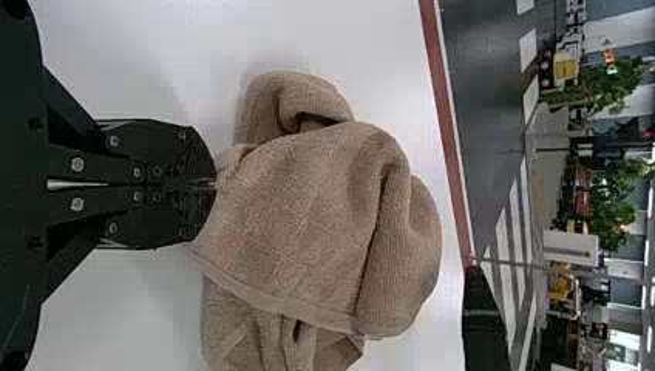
Looking through the camera, point (x=584, y=336) is about eight hundred thirty-nine centimetres away.
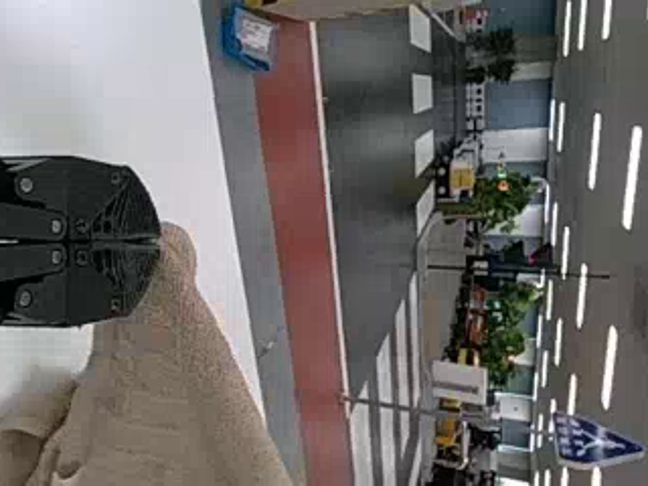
Looking through the camera, point (x=359, y=41) is about three hundred eighty-eight centimetres away.
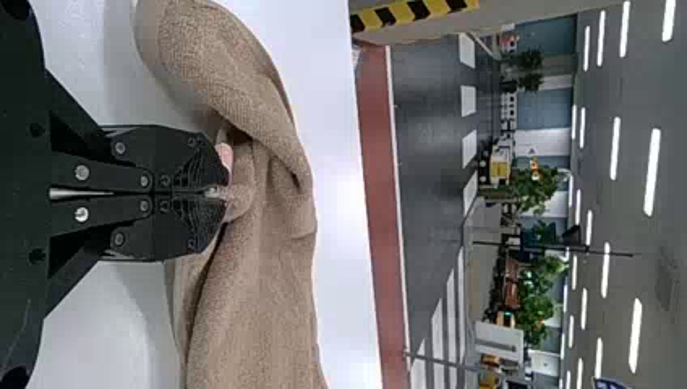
Looking through the camera, point (x=106, y=34) is about twenty-two centimetres away.
